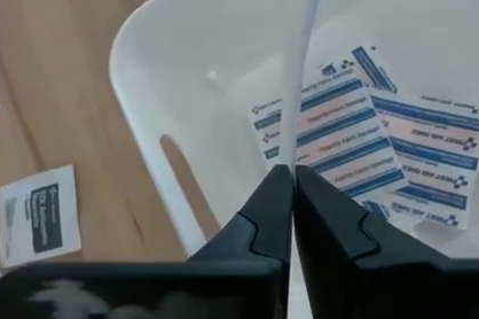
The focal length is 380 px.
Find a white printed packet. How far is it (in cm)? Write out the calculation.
Pixel: (437, 127)
Opposite edges: (415, 214), (433, 97)
Apparent size = sqrt((433 - 415)^2 + (214 - 97)^2) = 118 px
Physical size: about 5.5 cm
Distance from the camera = focal length * physical size / apparent size = 380 * 5.5 / 118 = 17.7 cm
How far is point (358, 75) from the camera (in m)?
0.189
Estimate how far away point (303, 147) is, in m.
0.183
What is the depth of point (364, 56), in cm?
19.1
